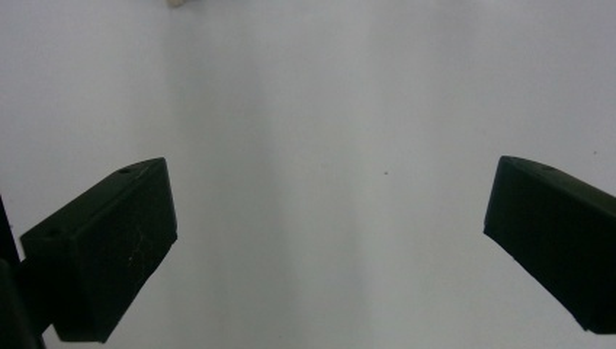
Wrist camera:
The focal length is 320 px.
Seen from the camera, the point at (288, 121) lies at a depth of 23.2 centimetres.
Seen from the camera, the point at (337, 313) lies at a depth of 24.6 centimetres.
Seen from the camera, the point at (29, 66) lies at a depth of 23.2 centimetres.
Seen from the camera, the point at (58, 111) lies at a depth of 23.5 centimetres.
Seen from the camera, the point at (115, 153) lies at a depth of 23.7 centimetres.
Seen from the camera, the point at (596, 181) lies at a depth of 23.1 centimetres.
